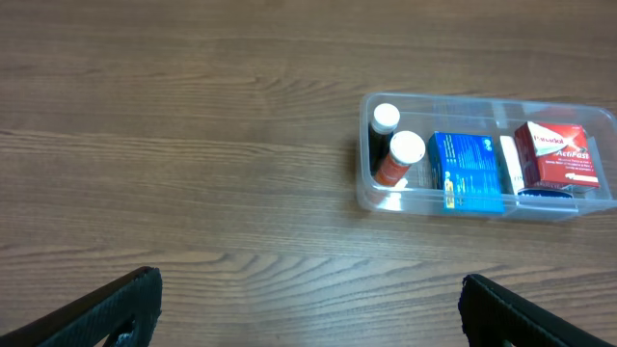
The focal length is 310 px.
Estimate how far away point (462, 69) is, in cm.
53.6
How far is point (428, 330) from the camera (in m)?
0.367
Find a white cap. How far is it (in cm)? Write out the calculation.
Pixel: (387, 115)
Opposite edges: (382, 133), (389, 104)
Size in pixels = √((389 − 382)² + (133 − 104)²) = 30 px
Physical size ≈ 3.4 cm
Depth = focal length × physical size / size in pixels = 310 × 3.4 / 30 = 35.1 cm
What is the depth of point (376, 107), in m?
0.354
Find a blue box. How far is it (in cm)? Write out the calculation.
Pixel: (464, 163)
Opposite edges: (433, 177), (497, 168)
Size in pixels = √((497 − 433)² + (177 − 168)²) = 65 px
Physical size ≈ 8.4 cm
Depth = focal length × physical size / size in pixels = 310 × 8.4 / 65 = 40.1 cm
